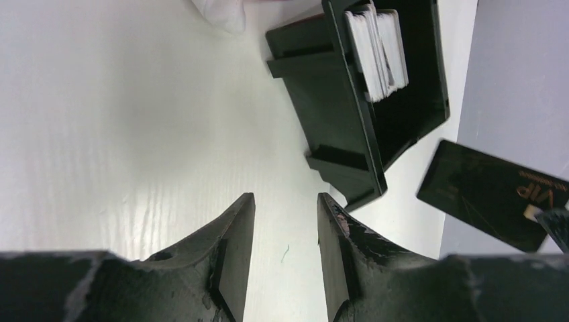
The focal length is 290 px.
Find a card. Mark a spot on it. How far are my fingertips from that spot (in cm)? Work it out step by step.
Where the fingertips would meet: pixel (285, 198), depth ≈ 14.9 cm
Card: pixel (486, 194), depth ≈ 20.2 cm
Ahead = object depth − fingertip depth = 20.2 − 14.9 = 5.3 cm
Right of the fingertips ≈ 14.1 cm
Down from the fingertips ≈ 0.4 cm
Distance = √(ahead² + right² + down²) = √(5.3² + 14.1² + 0.4²) = 15.1 cm
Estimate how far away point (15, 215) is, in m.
0.145
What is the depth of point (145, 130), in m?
0.176
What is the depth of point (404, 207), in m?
0.402
